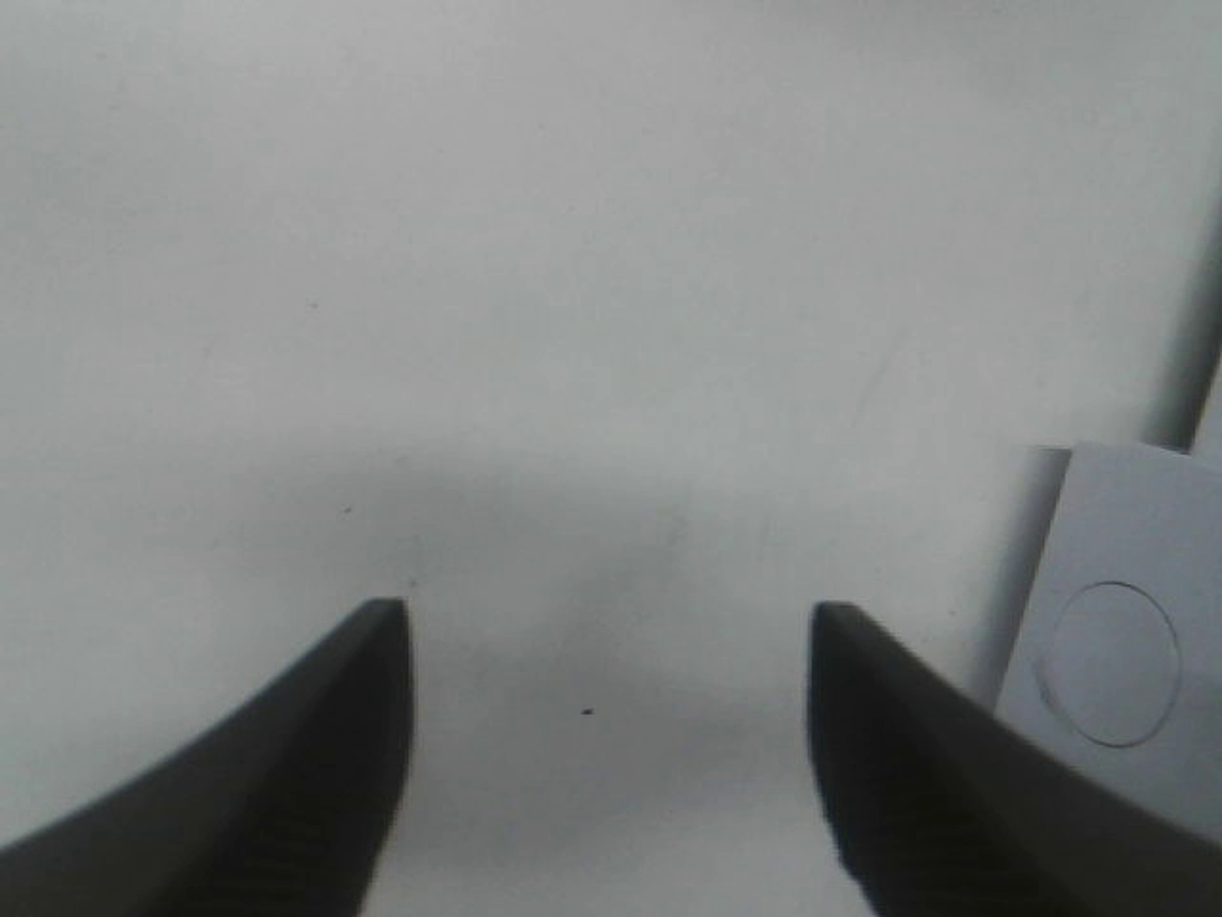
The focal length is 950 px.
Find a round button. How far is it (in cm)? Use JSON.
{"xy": [1110, 667], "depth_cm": 21.1}
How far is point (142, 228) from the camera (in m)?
0.18
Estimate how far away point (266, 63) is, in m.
0.18
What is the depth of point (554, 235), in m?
0.21
